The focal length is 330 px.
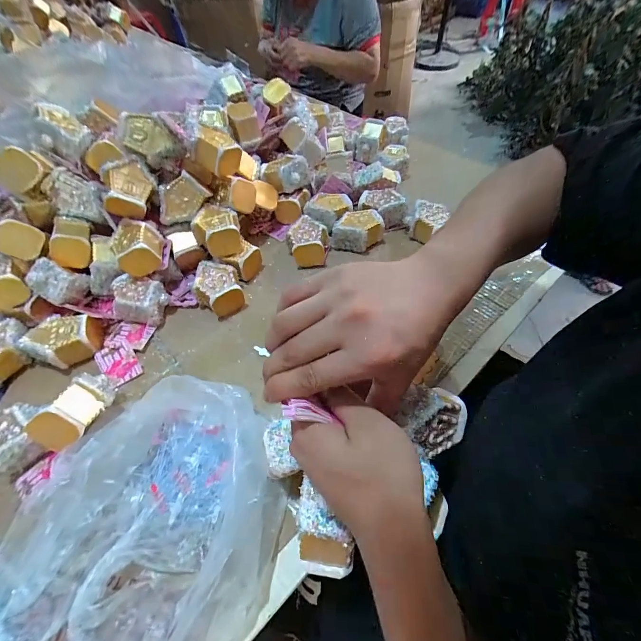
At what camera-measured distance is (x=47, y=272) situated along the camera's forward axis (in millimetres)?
446

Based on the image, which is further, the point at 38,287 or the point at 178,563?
the point at 38,287

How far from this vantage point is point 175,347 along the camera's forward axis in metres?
0.460

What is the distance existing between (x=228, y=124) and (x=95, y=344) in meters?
0.427

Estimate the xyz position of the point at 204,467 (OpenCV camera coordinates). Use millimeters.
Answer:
(-125, 160, 354)

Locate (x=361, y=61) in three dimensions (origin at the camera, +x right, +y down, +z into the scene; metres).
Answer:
(0.129, -0.819, 1.033)

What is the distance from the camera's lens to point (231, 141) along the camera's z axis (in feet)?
1.634

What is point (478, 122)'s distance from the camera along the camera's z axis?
89.42 inches

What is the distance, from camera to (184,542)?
1.057 ft

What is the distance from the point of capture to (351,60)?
3.323ft

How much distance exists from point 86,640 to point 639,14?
8.619ft

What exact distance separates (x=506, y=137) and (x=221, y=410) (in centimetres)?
236.3

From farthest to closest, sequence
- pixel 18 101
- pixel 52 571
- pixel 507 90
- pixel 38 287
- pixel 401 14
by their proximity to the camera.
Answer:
1. pixel 507 90
2. pixel 401 14
3. pixel 18 101
4. pixel 38 287
5. pixel 52 571

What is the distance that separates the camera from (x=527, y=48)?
2010 mm

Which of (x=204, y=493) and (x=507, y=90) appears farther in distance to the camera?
(x=507, y=90)

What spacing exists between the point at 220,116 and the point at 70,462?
1.886ft

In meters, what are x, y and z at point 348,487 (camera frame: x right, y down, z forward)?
(0.017, 0.102, 0.198)

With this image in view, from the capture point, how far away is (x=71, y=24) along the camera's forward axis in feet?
3.188

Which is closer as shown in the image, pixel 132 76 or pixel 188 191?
pixel 188 191

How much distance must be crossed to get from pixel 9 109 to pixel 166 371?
55.6 cm

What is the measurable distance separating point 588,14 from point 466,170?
1.800 m

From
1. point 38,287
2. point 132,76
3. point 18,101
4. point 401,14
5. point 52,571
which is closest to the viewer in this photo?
point 52,571

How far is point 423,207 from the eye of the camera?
56.5cm
